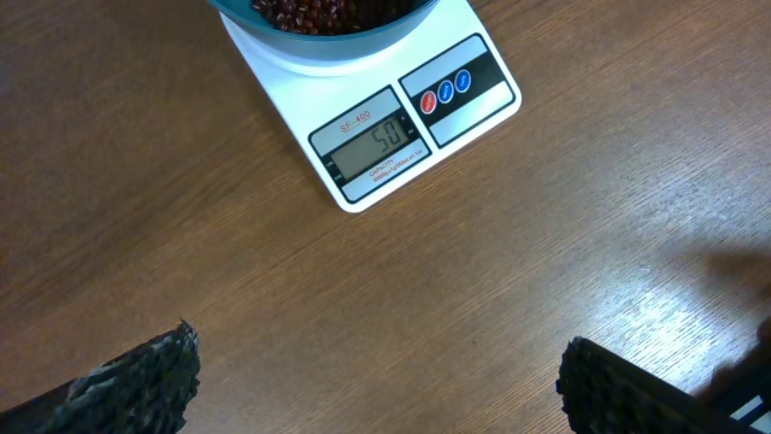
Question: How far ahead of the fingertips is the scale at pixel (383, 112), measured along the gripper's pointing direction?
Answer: 20.2 centimeters

